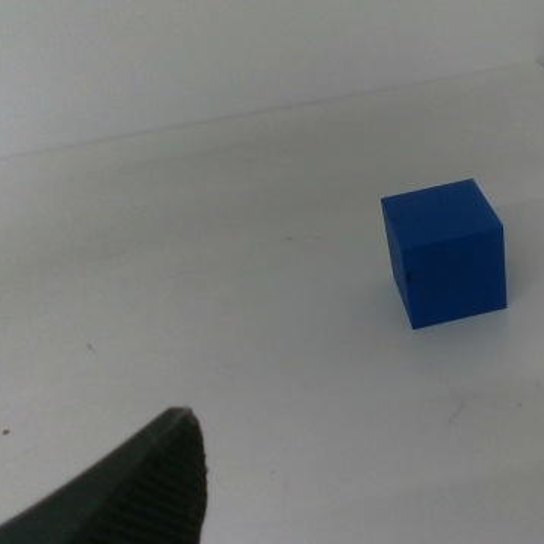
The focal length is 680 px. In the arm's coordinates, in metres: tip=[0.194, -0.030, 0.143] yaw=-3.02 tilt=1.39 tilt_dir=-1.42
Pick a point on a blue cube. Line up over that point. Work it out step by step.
Blue cube: pixel (445, 251)
Spot straight below the gripper: below the image
Error right in the image ≈ 0.014 m
Error up in the image ≈ 0.198 m
Image right, in the arm's axes = (cos(yaw), sin(yaw)) = (cos(-3.02), sin(-3.02)) = (-0.993, -0.121)
Image up, in the arm's axes = (-sin(yaw), cos(yaw)) = (0.121, -0.993)
Move = error right * image right + error up * image up = 0.014 * (-0.993, -0.121) + 0.198 * (0.121, -0.993) = (0.010, -0.198) m
Target = tip + move = (0.194, -0.030) + (0.010, -0.198) = (0.204, -0.228) m
Length of the move = sqrt(0.010^2 + (-0.198)^2) = 0.198 m
Already lined up (within 0.02 m)? 0.198 >= 0.02, so no
